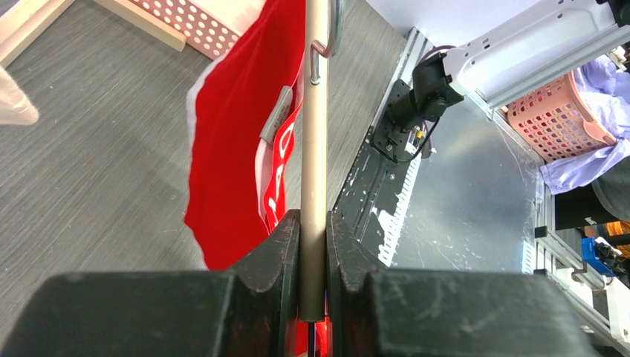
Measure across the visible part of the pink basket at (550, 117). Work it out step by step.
True span ~ 16.3 cm
Edges: (529, 144), (587, 107)
Span in pixels = sqrt((587 - 529)**2 + (144 - 107)**2) = 69 px
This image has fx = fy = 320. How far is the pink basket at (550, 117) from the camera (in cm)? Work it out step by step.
Depth = focal length * true span / span in pixels = 320 * 16.3 / 69 = 75.6 cm
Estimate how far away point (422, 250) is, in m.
0.564
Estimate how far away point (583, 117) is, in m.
0.757
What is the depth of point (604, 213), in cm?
120.3
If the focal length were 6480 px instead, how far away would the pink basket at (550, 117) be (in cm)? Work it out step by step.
Depth = focal length * true span / span in pixels = 6480 * 16.3 / 69 = 1530.8 cm
